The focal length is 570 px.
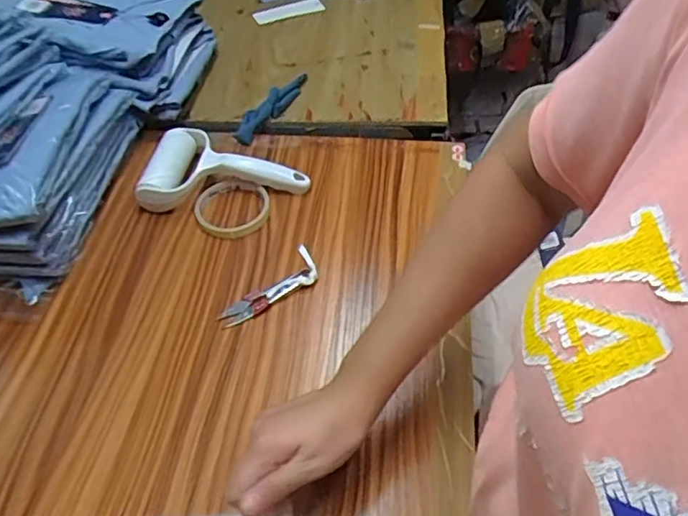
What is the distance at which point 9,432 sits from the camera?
0.507 metres

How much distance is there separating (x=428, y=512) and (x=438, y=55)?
2.207ft

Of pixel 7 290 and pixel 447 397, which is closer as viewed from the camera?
pixel 447 397

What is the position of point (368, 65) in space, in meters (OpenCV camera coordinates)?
(0.038, -0.294, 0.870)

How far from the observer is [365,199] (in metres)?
0.690

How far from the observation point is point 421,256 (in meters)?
0.429

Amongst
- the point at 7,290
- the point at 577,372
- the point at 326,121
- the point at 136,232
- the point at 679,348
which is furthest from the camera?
the point at 326,121

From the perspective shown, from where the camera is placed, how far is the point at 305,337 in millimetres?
559

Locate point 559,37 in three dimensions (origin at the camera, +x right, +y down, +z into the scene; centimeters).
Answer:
(76.3, -77.9, 199.4)

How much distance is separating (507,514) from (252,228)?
0.422m

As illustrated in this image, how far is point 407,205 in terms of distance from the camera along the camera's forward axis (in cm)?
68.3

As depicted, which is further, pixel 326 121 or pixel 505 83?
pixel 505 83

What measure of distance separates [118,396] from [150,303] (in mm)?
104

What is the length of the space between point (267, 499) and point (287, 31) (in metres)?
0.786

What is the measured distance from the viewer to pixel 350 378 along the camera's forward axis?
432mm

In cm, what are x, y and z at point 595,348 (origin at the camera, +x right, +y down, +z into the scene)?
(8.7, 3.1, 19.5)

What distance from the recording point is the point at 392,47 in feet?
2.978

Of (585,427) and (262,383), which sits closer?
(585,427)

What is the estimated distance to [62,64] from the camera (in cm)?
69.2

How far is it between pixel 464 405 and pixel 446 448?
0.153 feet

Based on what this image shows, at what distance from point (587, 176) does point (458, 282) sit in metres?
0.123

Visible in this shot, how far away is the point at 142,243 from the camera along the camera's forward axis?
2.148 feet

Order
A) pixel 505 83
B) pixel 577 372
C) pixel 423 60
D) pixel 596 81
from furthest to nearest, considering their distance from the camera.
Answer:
pixel 505 83 → pixel 423 60 → pixel 596 81 → pixel 577 372
